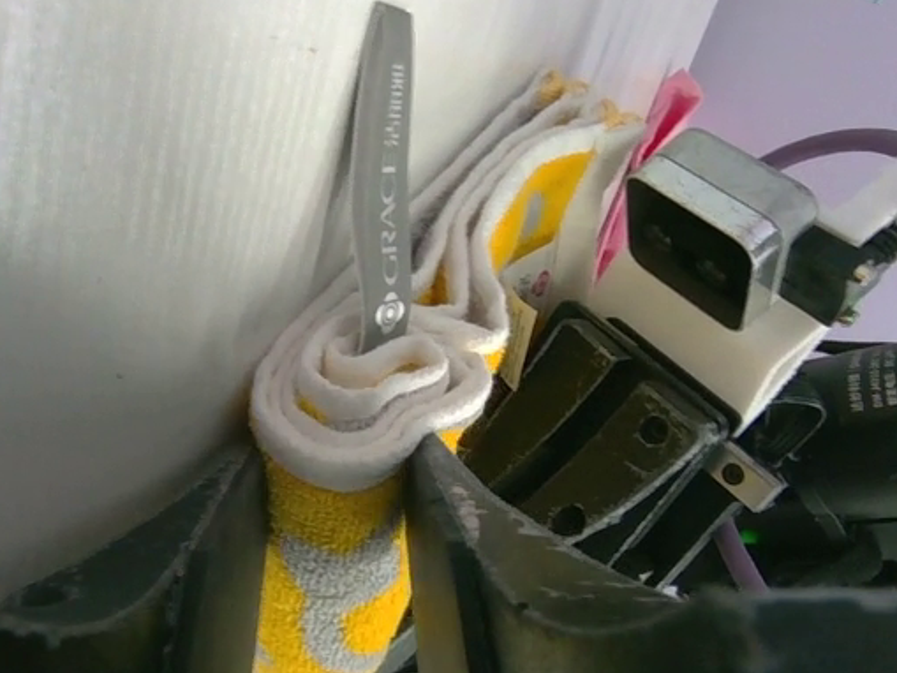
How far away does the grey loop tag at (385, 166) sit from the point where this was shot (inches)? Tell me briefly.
In camera coordinates, the grey loop tag at (385, 166) has a depth of 5.1in.
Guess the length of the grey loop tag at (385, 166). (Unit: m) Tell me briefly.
The span of the grey loop tag at (385, 166) along its longest direction is 0.056m.
